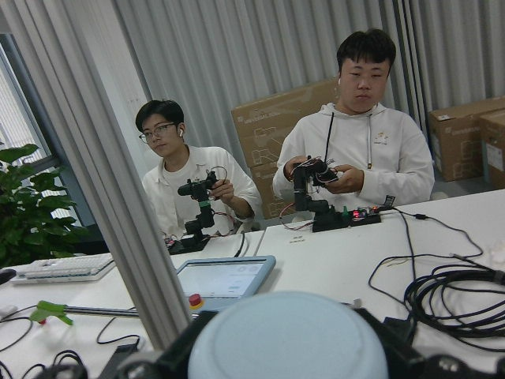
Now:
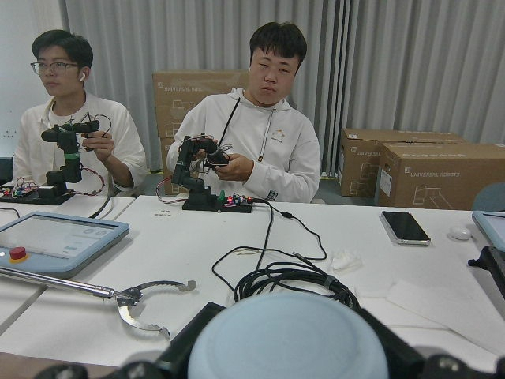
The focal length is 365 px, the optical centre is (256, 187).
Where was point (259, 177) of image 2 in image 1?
[373, 184]
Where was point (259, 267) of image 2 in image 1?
[417, 274]
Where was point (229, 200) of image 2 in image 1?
[355, 214]
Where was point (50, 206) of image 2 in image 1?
[195, 253]
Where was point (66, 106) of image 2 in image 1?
[175, 162]
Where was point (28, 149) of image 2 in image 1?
[154, 208]
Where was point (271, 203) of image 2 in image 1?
[398, 208]
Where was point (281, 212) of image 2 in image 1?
[413, 215]
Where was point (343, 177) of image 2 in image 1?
[443, 161]
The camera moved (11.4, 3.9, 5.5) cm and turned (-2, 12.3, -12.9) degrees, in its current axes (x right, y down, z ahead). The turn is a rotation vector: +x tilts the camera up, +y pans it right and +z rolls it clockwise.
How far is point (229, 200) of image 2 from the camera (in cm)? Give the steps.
Same point in image 1: (355, 214)
Lens distortion: small
With the camera's turn undone = (355, 214) rotated by (2, -12.3, 12.9) degrees = (268, 213)
Disparity in x = 268 - 229 = 39 px
Pixels from centre = 268 - 256 = 12 px
Depth = (focal length × move right - pixels from centre × move ahead) / disparity = (365 × 11.4 - 12 × 5.5) / 39 = (4161 - 66) / 39 = 4095 / 39 = 105.0 cm
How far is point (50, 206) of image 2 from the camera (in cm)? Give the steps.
Same point in image 1: (195, 253)
Lens distortion: small
With the camera's turn undone = (195, 253) rotated by (2, -12.3, 12.9) degrees = (98, 219)
Disparity in x = 98 - 50 = 48 px
Pixels from centre = 98 - 256 = -158 px
Depth = (focal length × move right - pixels from centre × move ahead) / disparity = (365 × 11.4 - (-158) × 5.5) / 48 = (4161 - (-869)) / 48 = 5030 / 48 = 104.8 cm
